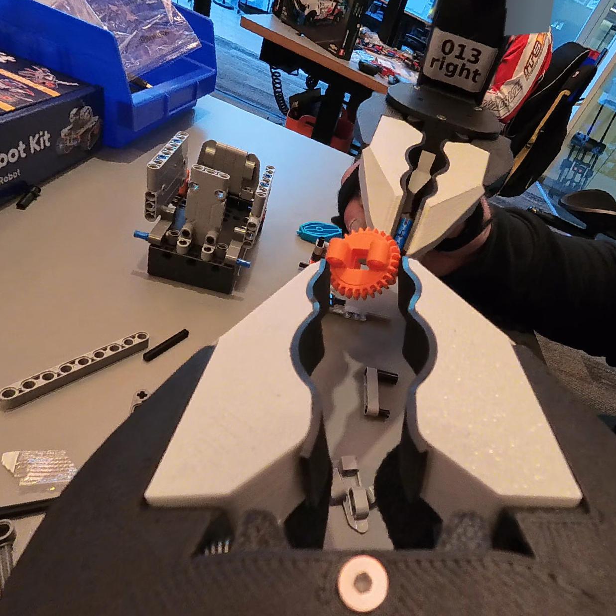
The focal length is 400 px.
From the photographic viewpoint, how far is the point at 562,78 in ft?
4.77

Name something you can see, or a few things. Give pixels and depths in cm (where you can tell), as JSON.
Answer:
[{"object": "orange gear", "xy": [362, 261], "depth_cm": 15.4}, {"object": "blue pin", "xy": [402, 227]}, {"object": "long grey beam", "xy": [74, 368], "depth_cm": 22.8}, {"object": "grey table", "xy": [18, 293], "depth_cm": 26.4}, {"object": "blue bin", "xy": [59, 40], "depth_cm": 35.7}]

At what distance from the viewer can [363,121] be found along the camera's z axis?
208 millimetres

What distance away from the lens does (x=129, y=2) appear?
0.46 m

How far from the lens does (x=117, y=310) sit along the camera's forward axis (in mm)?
274

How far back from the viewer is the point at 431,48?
0.762ft

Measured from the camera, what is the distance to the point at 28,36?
14.28 inches

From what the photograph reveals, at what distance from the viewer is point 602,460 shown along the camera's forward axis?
0.201ft

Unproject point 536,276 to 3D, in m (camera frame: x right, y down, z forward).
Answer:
(0.209, -0.030, 0.336)

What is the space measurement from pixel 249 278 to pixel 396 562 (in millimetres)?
293

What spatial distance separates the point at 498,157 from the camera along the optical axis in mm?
207

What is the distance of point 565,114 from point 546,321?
5.577 feet

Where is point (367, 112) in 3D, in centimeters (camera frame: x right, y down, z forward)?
(3.5, -10.8, 21.8)
